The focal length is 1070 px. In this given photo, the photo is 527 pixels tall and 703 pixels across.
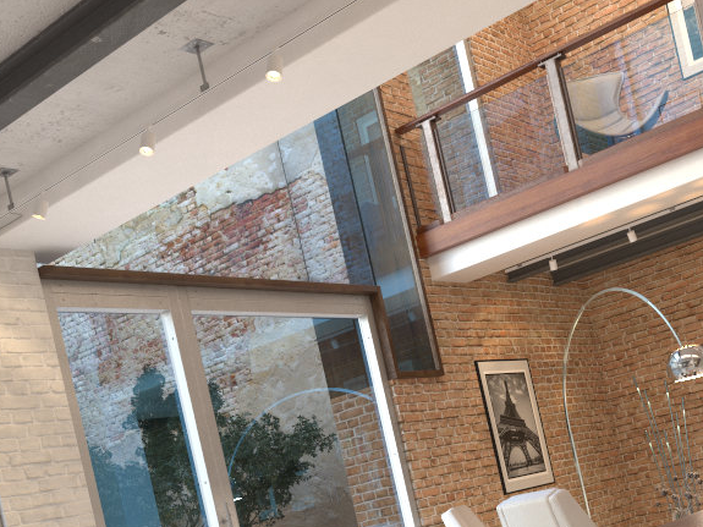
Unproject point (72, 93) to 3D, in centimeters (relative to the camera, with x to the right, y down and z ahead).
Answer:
(-115, -68, 475)

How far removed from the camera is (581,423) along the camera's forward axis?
1041cm

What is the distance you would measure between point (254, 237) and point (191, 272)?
0.81m

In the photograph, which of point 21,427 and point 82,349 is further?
point 82,349

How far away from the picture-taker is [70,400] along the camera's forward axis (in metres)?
5.87

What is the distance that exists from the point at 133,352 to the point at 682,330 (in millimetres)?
6229

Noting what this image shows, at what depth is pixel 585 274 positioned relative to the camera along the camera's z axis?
10563 mm

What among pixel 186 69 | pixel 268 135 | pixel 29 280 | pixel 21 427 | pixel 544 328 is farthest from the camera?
pixel 544 328

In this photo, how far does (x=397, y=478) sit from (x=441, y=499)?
18.2 inches

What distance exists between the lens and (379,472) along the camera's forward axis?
786cm

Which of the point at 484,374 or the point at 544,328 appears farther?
the point at 544,328

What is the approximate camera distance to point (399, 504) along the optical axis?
7.92 meters

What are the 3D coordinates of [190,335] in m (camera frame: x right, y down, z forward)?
(-1.00, 0.45, 6.74)

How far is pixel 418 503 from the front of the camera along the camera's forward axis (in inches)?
314

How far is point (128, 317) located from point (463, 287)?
3.72 metres

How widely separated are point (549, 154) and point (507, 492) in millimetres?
2767

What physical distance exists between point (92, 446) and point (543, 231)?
4048 millimetres

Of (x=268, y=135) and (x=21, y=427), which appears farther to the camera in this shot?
(x=21, y=427)

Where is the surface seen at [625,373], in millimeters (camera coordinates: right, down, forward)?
(2827, 1104, 10971)

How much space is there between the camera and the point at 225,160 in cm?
536

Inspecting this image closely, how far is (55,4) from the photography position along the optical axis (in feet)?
13.4

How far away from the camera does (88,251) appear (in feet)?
23.3

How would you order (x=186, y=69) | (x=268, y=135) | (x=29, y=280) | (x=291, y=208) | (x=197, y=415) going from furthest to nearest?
(x=291, y=208) → (x=197, y=415) → (x=29, y=280) → (x=268, y=135) → (x=186, y=69)
